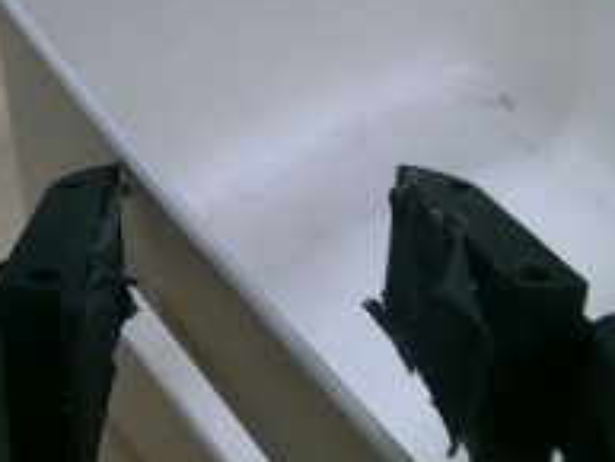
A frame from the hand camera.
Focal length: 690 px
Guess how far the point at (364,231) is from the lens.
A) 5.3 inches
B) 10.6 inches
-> B)
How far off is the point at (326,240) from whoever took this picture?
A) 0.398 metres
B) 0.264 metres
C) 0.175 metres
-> B)
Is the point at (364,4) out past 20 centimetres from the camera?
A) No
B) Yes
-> B)
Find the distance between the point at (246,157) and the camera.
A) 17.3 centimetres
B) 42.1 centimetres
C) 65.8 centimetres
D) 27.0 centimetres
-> D)
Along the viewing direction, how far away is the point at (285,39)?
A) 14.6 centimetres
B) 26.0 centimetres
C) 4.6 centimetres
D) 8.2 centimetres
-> B)
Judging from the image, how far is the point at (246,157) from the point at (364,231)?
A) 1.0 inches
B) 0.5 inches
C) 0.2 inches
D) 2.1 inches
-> D)
